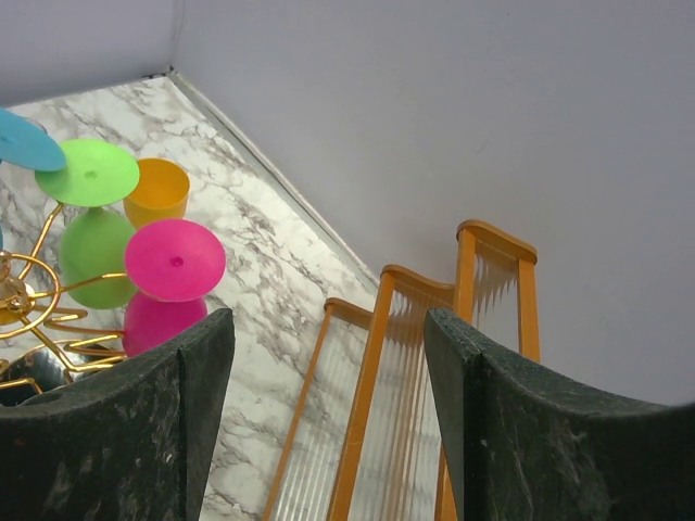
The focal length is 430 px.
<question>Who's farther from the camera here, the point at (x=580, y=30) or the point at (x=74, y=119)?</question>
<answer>the point at (x=74, y=119)</answer>
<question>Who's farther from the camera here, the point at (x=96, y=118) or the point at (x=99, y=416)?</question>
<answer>the point at (x=96, y=118)</answer>
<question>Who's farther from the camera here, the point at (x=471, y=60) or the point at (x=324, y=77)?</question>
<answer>the point at (x=324, y=77)</answer>
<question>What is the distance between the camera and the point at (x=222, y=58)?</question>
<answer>82.8 cm</answer>
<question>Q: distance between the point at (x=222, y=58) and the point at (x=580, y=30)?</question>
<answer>64.1 cm</answer>
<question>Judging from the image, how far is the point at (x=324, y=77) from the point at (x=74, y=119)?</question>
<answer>44.9 cm</answer>
